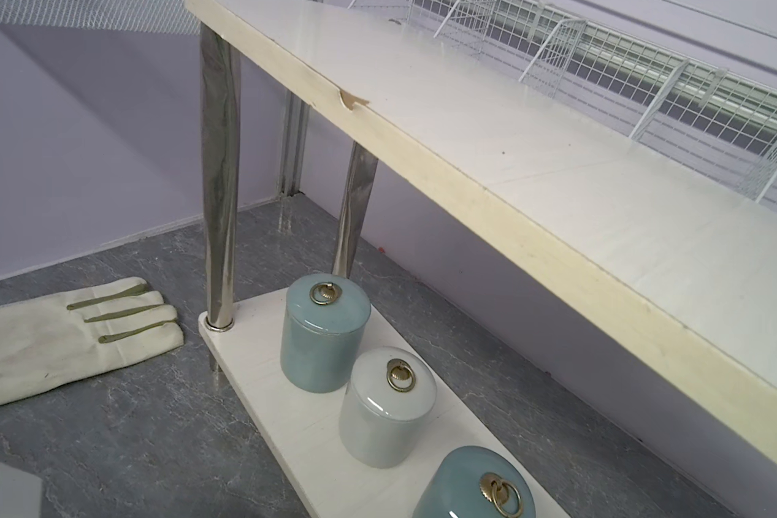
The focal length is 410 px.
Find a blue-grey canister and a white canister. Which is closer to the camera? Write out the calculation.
Blue-grey canister: at (329, 307), depth ~ 37.5 cm
White canister: at (390, 396), depth ~ 33.4 cm
Comparison: 33.4 < 37.5
Closer to the camera: white canister
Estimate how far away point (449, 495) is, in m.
0.292
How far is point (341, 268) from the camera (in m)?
0.486
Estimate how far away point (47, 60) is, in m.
0.458
